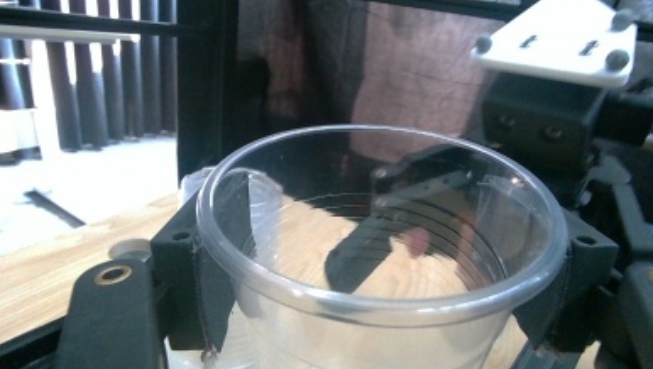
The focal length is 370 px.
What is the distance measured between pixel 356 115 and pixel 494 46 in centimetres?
124.7

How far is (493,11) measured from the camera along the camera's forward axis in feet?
3.13

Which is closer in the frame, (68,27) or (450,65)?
(68,27)

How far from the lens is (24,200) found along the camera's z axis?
5.119ft

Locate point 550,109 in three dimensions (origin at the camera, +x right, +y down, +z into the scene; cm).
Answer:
(9.8, -3.3, 15.9)

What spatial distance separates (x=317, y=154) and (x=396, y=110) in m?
1.25

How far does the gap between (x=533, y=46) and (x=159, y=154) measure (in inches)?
92.42

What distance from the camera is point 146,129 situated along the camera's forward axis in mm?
2353

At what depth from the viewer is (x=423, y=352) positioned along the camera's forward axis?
66 millimetres

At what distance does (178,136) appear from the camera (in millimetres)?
1456

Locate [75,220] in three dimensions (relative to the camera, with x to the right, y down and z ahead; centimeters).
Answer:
(-101.1, 14.7, 147.8)

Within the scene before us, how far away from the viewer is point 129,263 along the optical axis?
7.1 centimetres

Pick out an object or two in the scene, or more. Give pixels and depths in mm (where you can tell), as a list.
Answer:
- clear cup (378, 273)
- pale plate (569, 33): 166 mm

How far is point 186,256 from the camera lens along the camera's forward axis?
2.81 inches

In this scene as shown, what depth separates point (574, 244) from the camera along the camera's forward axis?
7.2 centimetres

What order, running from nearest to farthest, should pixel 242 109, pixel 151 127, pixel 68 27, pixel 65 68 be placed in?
pixel 68 27, pixel 242 109, pixel 65 68, pixel 151 127

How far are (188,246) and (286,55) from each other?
149.4 centimetres

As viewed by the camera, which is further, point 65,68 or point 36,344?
point 65,68
